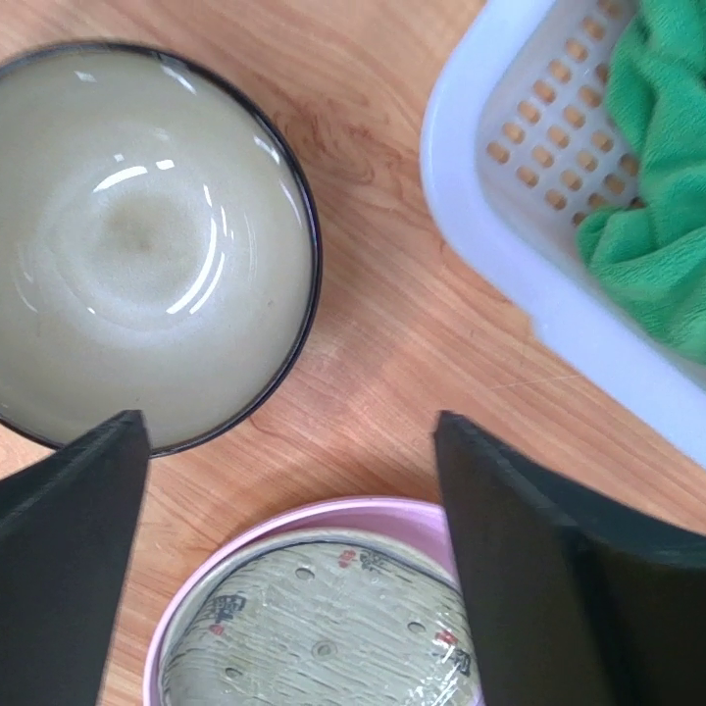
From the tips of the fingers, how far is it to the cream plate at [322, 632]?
approx 19.6 cm
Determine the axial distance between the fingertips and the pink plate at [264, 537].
Around 2.9 cm forward.
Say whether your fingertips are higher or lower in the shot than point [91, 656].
In the shot, the fingertips appear higher than point [91, 656].
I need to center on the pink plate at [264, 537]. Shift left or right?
Easy: left.
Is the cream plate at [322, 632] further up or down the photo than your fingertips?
The cream plate at [322, 632] is further down in the photo.
